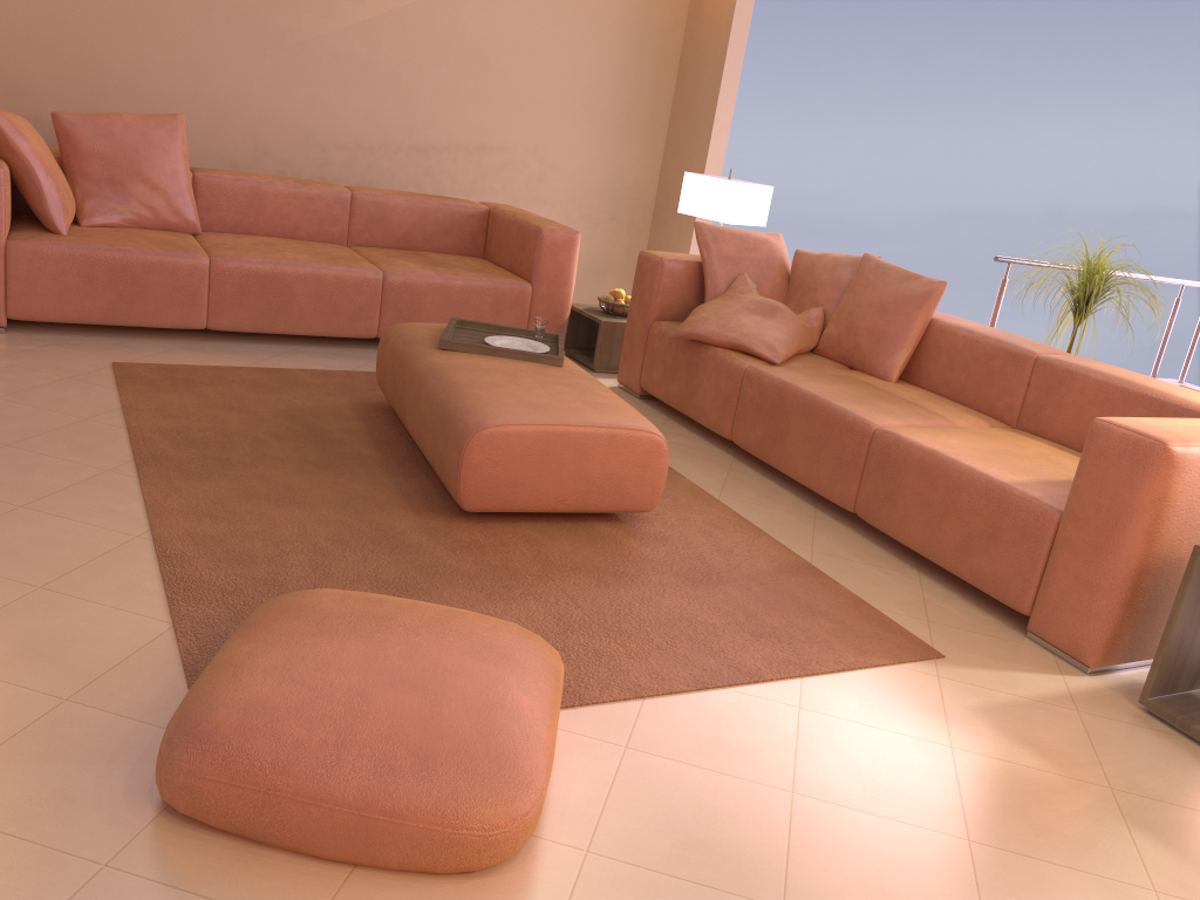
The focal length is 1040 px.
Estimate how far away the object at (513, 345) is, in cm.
378.8
